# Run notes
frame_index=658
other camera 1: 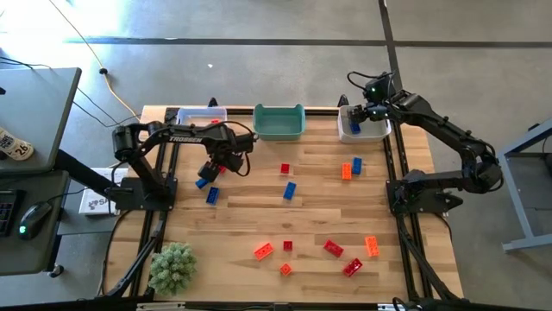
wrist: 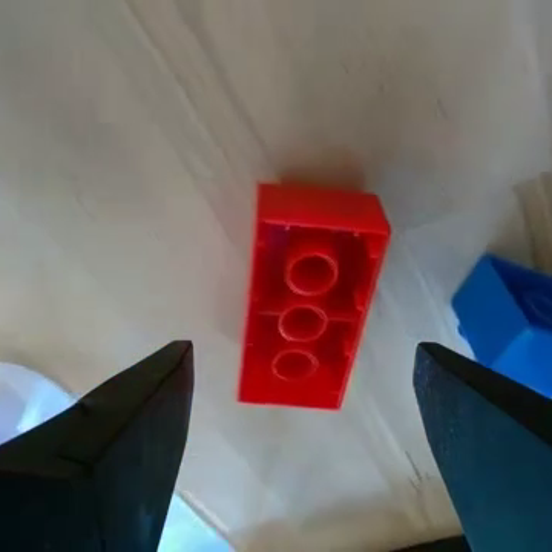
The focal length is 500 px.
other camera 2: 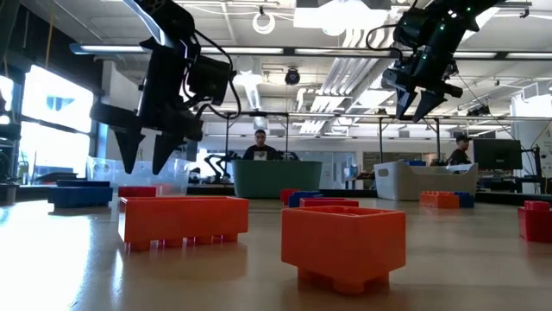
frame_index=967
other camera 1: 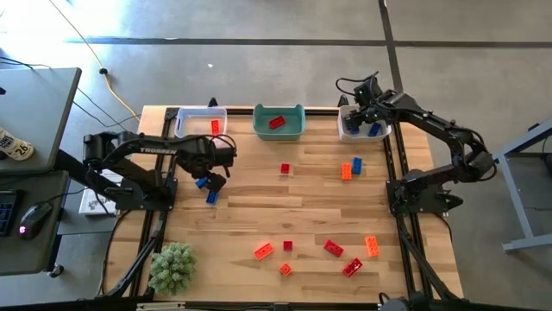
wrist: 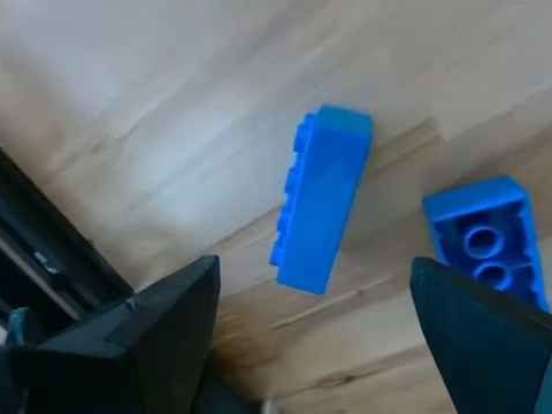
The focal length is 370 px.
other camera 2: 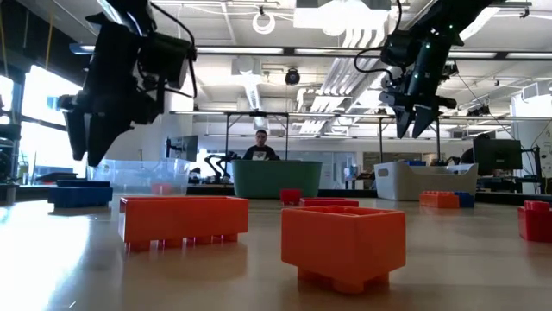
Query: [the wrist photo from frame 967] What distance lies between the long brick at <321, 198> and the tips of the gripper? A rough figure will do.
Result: About 3 centimeters
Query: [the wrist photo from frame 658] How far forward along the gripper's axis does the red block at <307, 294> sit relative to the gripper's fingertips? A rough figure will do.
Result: About 2 centimeters
